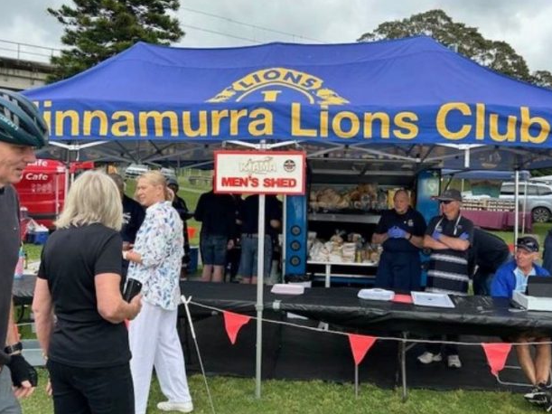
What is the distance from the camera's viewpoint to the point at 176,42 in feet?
83.9

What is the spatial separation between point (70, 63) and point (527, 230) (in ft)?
65.4

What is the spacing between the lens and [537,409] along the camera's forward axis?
4.09 m

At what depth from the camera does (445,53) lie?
5.42 metres

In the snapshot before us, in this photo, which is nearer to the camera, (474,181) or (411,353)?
(411,353)

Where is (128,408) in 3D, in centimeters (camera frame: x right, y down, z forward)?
(-62, 85, 232)

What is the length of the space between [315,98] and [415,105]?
2.73 feet

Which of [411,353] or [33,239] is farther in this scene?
[33,239]

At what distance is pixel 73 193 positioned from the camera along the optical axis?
2391 millimetres

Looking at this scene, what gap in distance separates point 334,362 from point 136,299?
3.05 m

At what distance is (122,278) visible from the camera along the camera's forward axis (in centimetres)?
232

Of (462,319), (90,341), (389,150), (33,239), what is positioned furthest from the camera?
(33,239)

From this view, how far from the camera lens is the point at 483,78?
5016mm

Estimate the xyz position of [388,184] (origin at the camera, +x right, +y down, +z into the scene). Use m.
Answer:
(1.55, -0.30, 7.48)

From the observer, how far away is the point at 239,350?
210 inches

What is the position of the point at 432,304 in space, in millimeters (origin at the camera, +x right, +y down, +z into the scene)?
(1239, 770, 4297)

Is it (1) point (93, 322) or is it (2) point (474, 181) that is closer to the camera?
(1) point (93, 322)

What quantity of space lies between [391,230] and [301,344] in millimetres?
1487

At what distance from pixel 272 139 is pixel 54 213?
1267cm

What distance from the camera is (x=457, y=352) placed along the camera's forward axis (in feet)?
17.0

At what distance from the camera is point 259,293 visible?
4.20 meters

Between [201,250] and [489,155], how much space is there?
4.07 m

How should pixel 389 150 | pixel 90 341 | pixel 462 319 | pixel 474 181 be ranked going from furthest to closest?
pixel 474 181, pixel 389 150, pixel 462 319, pixel 90 341
